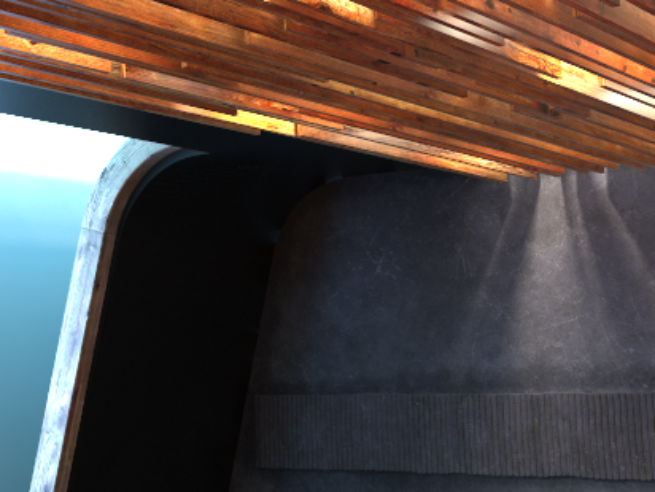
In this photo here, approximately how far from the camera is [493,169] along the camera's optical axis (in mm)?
7656

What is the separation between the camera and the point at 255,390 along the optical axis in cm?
912

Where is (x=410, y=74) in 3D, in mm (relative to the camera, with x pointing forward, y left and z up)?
(5147, -307, 632)

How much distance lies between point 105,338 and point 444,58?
11.7ft

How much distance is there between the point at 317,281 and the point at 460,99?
3302 mm

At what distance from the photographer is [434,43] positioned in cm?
471

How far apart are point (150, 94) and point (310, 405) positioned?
3953 mm

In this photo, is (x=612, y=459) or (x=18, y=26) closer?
(x=18, y=26)

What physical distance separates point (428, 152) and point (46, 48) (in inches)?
111

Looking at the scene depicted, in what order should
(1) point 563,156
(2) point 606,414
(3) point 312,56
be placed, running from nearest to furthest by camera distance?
(3) point 312,56
(1) point 563,156
(2) point 606,414

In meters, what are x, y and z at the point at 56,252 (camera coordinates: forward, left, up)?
(9.09, 1.77, -0.05)

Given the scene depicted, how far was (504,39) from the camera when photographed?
4848mm

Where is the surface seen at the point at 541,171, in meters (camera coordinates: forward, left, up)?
(7.81, -1.16, 0.42)

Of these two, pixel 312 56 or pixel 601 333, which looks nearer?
pixel 312 56

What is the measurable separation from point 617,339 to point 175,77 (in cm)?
360

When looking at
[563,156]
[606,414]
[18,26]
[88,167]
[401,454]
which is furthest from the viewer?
[88,167]

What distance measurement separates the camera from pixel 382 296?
8669 mm

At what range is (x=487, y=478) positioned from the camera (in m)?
8.24

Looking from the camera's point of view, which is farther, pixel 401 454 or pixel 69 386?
pixel 401 454

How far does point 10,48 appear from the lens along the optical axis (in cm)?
445

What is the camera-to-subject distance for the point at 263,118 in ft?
20.3

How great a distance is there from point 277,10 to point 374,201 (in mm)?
4616

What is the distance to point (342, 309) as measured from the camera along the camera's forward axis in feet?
28.9
